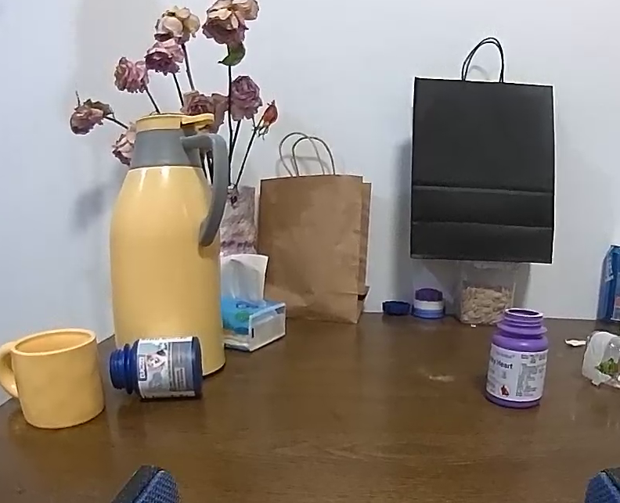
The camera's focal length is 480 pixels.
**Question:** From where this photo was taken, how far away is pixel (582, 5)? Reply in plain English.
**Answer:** From where the picture was taken, pixel (582, 5) is about 84.8cm away.

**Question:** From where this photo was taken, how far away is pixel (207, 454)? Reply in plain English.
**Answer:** From where the picture was taken, pixel (207, 454) is about 37.4cm away.

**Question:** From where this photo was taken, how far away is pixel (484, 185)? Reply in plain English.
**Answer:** From where the picture was taken, pixel (484, 185) is about 79.3cm away.

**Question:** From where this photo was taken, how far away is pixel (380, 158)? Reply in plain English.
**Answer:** From where the picture was taken, pixel (380, 158) is about 93.4cm away.

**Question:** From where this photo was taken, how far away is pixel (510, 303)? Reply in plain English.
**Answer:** From where the picture was taken, pixel (510, 303) is about 83.7cm away.

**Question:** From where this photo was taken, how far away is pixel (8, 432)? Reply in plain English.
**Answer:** From where the picture was taken, pixel (8, 432) is about 38.5cm away.

